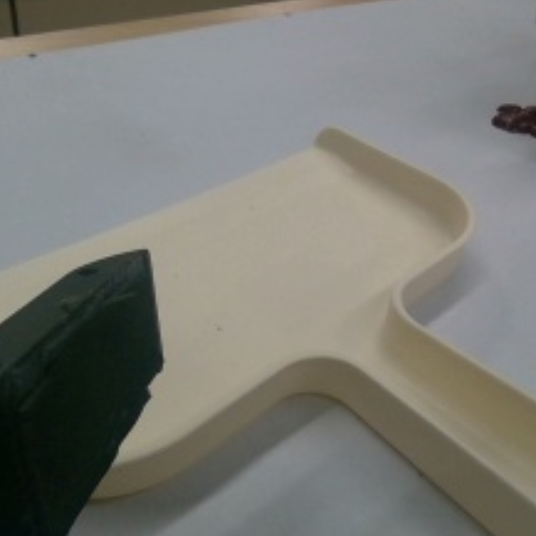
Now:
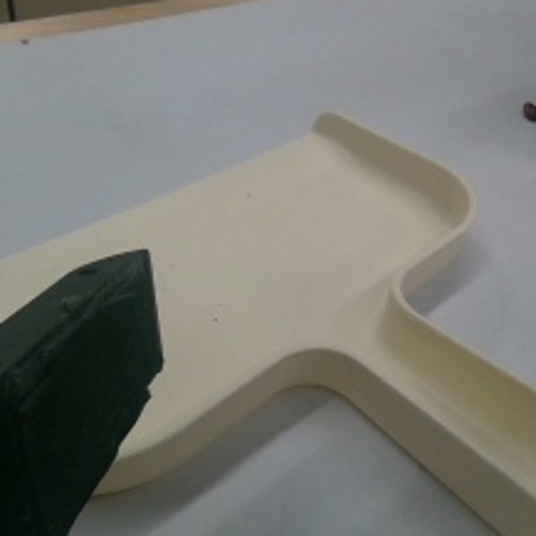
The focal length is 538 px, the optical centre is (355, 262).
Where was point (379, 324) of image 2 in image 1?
[379, 334]
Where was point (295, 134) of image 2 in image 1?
[297, 148]
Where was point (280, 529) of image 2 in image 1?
[283, 533]
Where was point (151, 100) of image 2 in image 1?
[156, 113]
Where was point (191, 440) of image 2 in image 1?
[196, 446]
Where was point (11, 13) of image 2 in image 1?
[14, 27]
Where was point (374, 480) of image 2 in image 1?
[375, 486]
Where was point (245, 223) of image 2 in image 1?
[248, 234]
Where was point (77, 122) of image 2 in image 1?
[83, 134]
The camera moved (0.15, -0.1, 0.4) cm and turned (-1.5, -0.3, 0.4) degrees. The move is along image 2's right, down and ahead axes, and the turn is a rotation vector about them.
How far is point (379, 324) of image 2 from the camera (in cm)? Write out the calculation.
In image 1: (379, 334)
Lens distortion: small
Without the rotation = (379, 334) rotated by (1.5, 0.3, -0.4) degrees = (382, 320)
Disparity in y = 320 - 324 = -4 px, too small to triangulate
Depth: about 17.0 cm
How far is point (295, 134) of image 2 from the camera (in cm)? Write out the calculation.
In image 1: (297, 148)
Lens distortion: small
Without the rotation = (297, 148) rotated by (1.5, 0.3, -0.4) degrees = (299, 134)
Disparity in x = 299 - 295 = 4 px, too small to triangulate
Depth: about 26.3 cm
